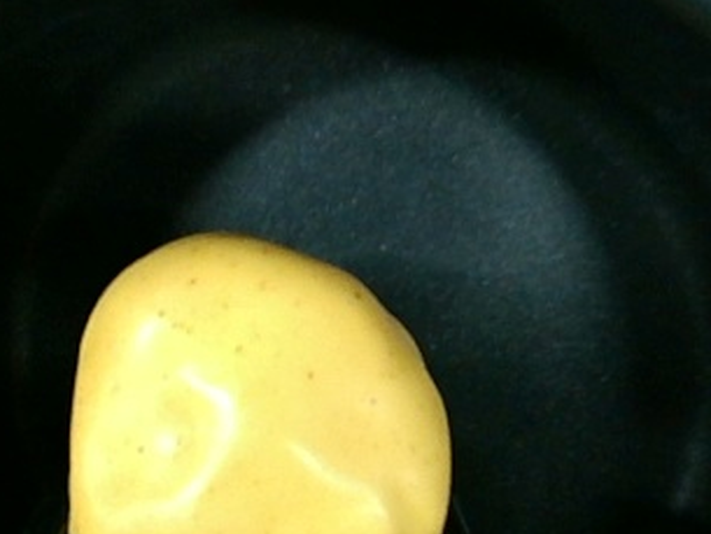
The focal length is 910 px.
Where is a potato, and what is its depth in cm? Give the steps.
Pixel: (259, 425)
Edge pixels: (71, 497), (448, 497)
Size in pixels = 448 − 71 = 377 px
Real size ≈ 5.5 cm
Distance from the camera = focal length × real size / size in pixels = 910 × 5.5 / 377 = 13.3 cm
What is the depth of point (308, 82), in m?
0.180
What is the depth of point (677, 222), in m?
0.169
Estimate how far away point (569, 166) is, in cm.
17.4
